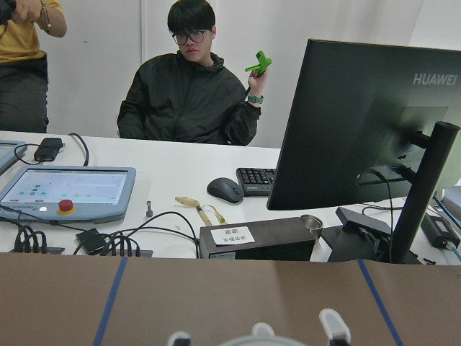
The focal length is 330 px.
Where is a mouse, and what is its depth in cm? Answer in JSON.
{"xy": [225, 189], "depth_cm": 89.5}
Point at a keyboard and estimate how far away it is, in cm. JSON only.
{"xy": [255, 180], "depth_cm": 96.9}
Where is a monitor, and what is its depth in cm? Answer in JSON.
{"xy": [370, 102], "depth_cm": 56.2}
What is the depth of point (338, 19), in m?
2.194
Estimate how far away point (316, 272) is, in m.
0.550
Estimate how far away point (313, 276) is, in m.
0.542
